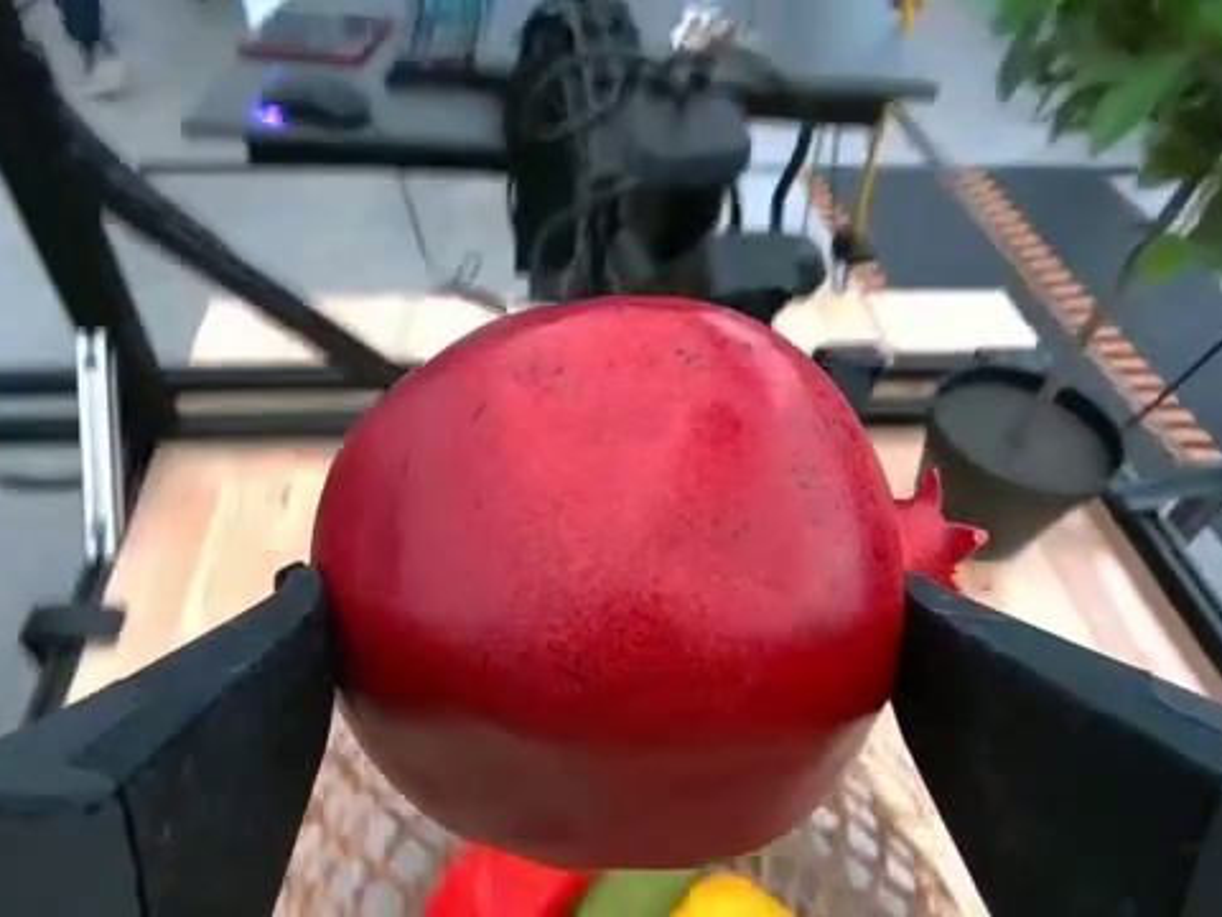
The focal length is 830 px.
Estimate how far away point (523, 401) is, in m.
0.094
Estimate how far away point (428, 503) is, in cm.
9.2
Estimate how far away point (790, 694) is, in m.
0.086
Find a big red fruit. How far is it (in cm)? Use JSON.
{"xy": [612, 556], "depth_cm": 8.5}
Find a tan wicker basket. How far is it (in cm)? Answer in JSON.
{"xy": [849, 867], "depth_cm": 40.3}
